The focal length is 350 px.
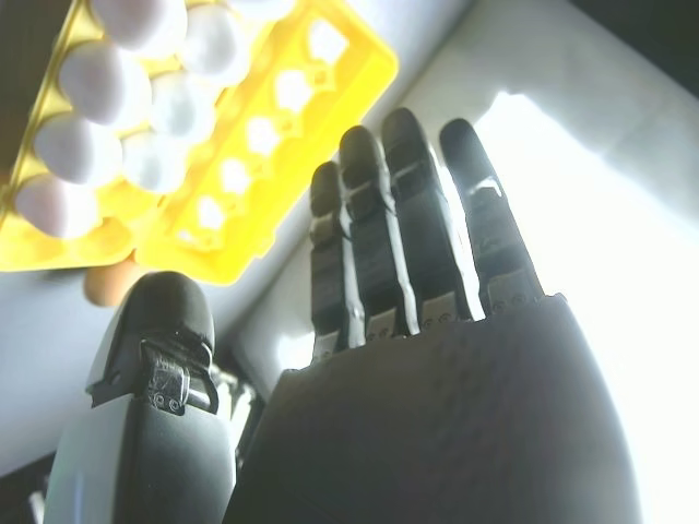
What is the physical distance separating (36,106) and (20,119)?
0.038ft

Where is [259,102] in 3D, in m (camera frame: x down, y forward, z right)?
(-0.110, 0.230, -0.072)

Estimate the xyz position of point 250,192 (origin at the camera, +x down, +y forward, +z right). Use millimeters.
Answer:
(-67, 302, -101)

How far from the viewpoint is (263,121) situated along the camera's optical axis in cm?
24.7

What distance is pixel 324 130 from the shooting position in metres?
0.28

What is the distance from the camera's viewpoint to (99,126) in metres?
0.14

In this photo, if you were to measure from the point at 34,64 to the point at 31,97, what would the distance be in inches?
0.49

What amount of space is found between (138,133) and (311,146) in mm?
140

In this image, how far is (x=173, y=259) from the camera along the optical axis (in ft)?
0.90

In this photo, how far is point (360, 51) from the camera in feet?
0.81

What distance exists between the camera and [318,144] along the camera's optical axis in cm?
28.9

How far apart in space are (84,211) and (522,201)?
529mm

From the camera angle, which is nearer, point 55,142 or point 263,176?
point 55,142

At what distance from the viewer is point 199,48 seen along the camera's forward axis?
156 millimetres

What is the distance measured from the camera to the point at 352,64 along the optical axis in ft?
0.83

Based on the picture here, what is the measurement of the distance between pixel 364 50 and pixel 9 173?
21.2 centimetres

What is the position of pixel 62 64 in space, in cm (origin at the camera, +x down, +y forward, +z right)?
(-7.8, 13.0, -11.6)

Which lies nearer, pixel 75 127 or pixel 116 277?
pixel 75 127

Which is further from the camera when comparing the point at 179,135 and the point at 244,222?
the point at 244,222

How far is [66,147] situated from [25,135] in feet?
0.05

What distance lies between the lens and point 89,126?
14.3cm
